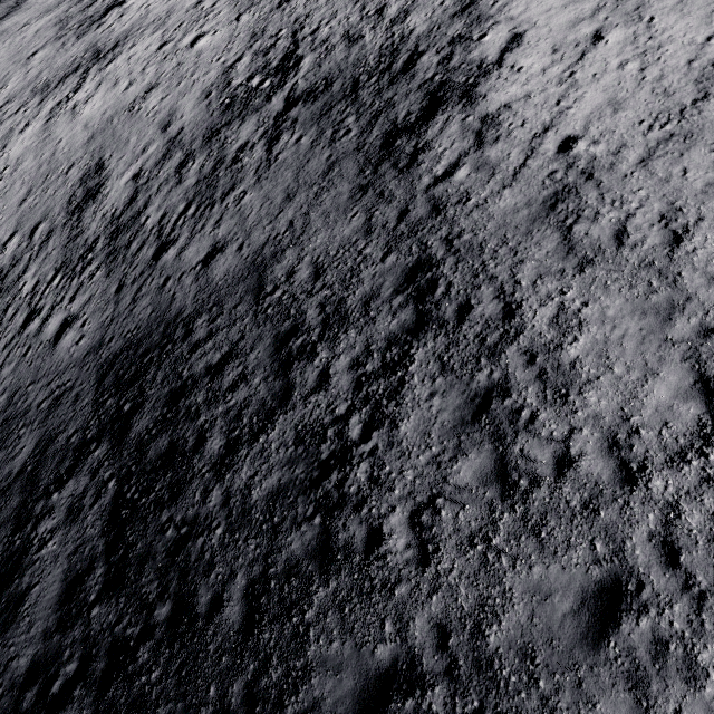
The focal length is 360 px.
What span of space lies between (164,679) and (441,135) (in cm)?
1706

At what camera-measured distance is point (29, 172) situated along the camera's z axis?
22.0m

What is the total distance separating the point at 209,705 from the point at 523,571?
7.03m

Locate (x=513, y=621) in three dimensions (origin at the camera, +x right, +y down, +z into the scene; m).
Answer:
(2.75, 4.64, 6.25)

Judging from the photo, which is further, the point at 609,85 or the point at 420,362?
the point at 609,85

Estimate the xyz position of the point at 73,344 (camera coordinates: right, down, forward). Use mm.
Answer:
(-11824, -534, 14867)

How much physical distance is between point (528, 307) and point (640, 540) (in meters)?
5.08

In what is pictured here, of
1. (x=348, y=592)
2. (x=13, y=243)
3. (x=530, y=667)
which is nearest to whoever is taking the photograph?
(x=530, y=667)

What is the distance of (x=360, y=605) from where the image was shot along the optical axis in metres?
7.15

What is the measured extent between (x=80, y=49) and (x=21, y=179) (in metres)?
13.4

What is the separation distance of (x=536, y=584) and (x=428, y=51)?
732 inches

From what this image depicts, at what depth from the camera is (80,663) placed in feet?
29.7

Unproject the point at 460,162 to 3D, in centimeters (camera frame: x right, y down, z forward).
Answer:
(331, -624, 1144)

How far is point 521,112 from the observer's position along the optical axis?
38.2 feet

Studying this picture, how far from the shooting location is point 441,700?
20.1 ft

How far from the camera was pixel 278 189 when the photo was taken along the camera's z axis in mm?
13852

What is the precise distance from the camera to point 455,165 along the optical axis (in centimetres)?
1143

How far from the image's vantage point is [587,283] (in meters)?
8.48

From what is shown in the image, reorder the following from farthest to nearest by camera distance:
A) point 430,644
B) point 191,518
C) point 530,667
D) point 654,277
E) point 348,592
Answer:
point 191,518 > point 654,277 > point 348,592 > point 430,644 > point 530,667

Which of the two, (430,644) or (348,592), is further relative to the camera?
(348,592)

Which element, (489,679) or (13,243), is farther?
(13,243)

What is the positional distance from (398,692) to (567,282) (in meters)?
9.18

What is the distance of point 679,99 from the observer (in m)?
10.2
